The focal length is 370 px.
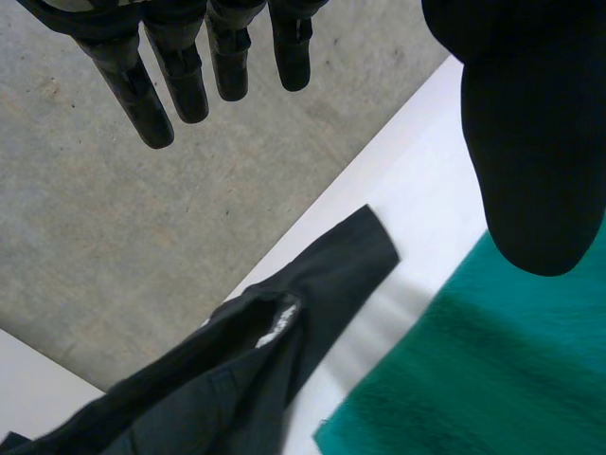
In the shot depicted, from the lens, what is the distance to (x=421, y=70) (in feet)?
2.277

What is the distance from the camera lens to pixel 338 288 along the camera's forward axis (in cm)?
33.7

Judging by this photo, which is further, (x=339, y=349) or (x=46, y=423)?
(x=46, y=423)

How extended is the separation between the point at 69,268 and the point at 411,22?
722 mm

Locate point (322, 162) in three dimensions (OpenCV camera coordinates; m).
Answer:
(0.033, -0.122, 0.668)

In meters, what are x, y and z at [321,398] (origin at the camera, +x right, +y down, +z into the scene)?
(0.013, 0.125, 0.277)

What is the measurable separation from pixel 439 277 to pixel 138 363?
0.557m

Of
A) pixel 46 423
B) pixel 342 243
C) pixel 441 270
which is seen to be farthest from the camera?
pixel 46 423

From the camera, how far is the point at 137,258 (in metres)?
0.605

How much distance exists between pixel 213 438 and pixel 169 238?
1.383ft

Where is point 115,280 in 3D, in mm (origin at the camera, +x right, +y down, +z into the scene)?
(-307, 80, 601)

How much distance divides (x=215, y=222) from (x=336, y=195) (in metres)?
0.209

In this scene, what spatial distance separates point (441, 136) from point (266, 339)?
0.322 m

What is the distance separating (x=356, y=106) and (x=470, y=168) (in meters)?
0.364

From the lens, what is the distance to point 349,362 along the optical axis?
0.282 meters

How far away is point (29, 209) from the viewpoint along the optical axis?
1.811 ft

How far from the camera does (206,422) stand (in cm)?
24.1

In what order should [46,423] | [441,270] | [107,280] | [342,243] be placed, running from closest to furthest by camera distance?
1. [441,270]
2. [342,243]
3. [46,423]
4. [107,280]

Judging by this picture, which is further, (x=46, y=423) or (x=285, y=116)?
(x=285, y=116)

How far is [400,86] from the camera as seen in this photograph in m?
0.687

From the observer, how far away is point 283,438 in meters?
0.274

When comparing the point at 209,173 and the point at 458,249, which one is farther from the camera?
the point at 209,173

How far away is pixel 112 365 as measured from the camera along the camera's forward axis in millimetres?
620
